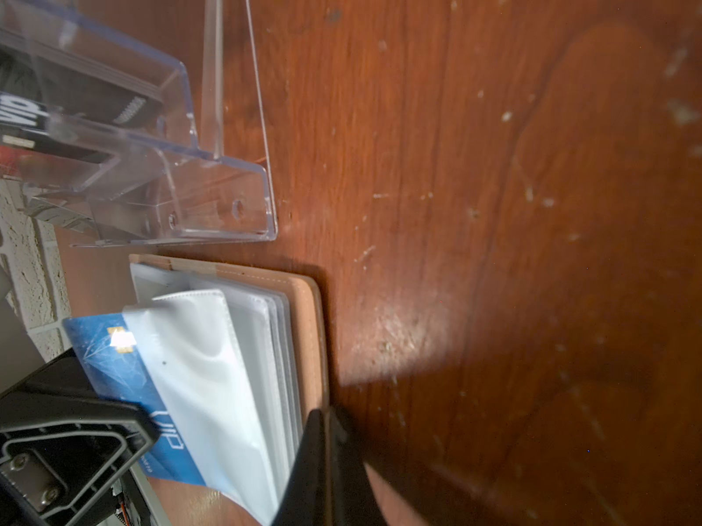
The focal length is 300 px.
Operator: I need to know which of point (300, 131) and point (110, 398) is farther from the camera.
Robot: Point (110, 398).
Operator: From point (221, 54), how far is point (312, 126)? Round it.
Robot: 5 cm.
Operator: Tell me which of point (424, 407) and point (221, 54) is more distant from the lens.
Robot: Point (221, 54).
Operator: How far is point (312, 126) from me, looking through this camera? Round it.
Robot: 8 cm.
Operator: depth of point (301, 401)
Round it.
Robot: 9 cm.
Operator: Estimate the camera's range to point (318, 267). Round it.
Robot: 9 cm.
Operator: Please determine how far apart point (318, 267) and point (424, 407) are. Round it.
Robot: 5 cm.
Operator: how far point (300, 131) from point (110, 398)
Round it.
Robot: 14 cm.
